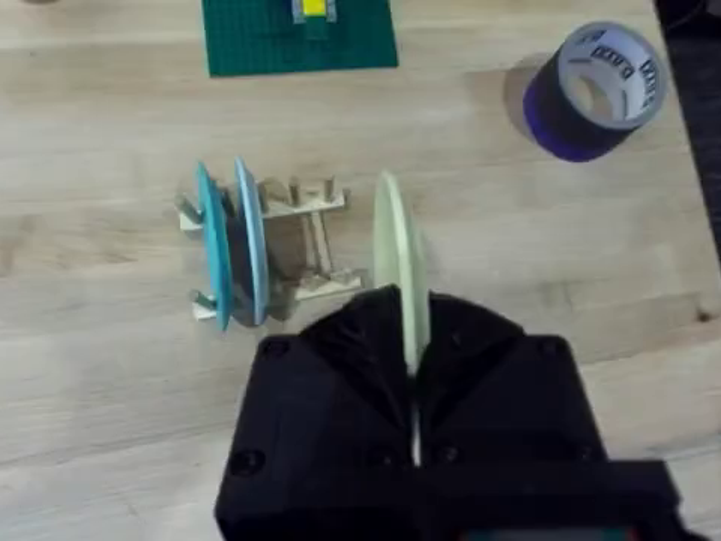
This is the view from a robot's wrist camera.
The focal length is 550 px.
Find the depth of the purple tape roll seen at (x=598, y=87). In cm, please. Roughly is fine. -> 49
Checking: how far is the purple tape roll seen at (x=598, y=87) from the small wooden dish rack seen at (x=307, y=205)? In cm, please. Roughly is fine. -> 29
Is the small wooden dish rack seen at (x=307, y=205) less than 32cm away from where the picture was taken? Return a boolean. -> False
Depth estimate for the spot at (x=256, y=265), please. In cm, please. Roughly is fine. -> 33
